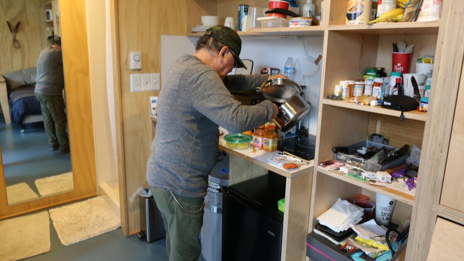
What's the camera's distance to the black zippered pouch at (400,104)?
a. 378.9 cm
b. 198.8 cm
b. 198.8 cm
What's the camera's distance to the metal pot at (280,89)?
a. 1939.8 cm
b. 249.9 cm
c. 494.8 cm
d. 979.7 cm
b. 249.9 cm
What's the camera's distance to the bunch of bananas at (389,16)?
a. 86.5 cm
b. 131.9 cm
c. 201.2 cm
c. 201.2 cm
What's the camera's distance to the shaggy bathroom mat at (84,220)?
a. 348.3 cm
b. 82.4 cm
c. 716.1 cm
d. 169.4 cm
a. 348.3 cm
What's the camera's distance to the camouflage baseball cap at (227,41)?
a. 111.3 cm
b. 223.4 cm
b. 223.4 cm
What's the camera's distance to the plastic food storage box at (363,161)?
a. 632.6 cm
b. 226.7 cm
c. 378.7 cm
b. 226.7 cm
